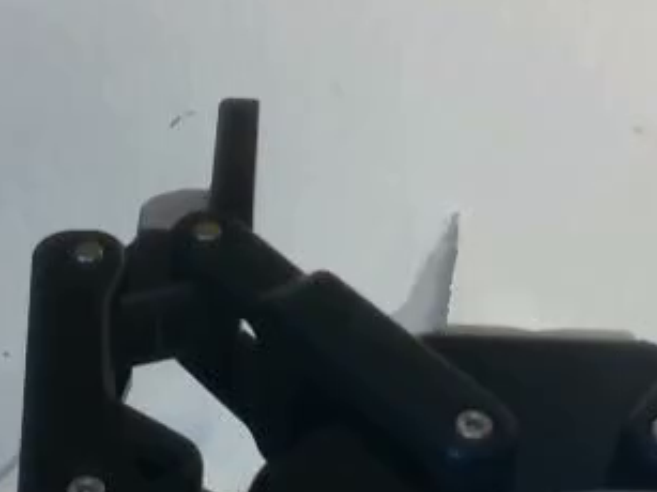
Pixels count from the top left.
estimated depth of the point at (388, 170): 0.673 m
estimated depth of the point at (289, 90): 0.643 m
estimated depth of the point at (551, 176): 0.672 m
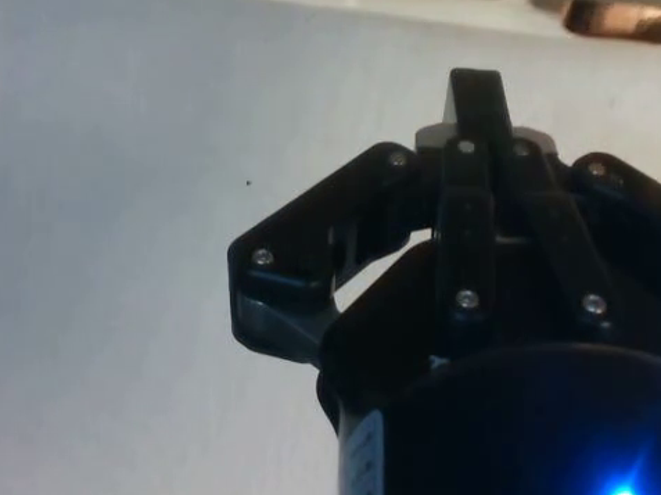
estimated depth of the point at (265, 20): 0.371 m
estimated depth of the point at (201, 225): 0.419 m
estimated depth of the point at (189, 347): 0.457 m
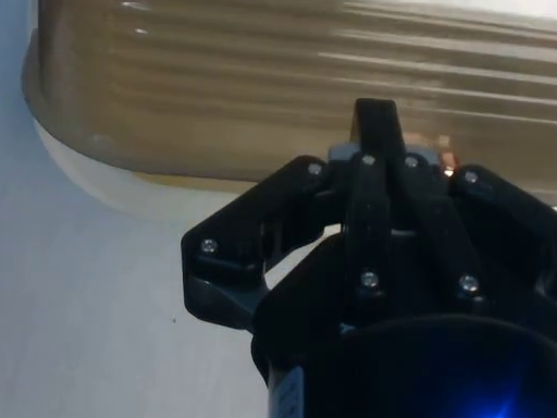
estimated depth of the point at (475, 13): 0.241 m
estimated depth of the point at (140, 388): 0.556 m
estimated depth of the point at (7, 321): 0.531 m
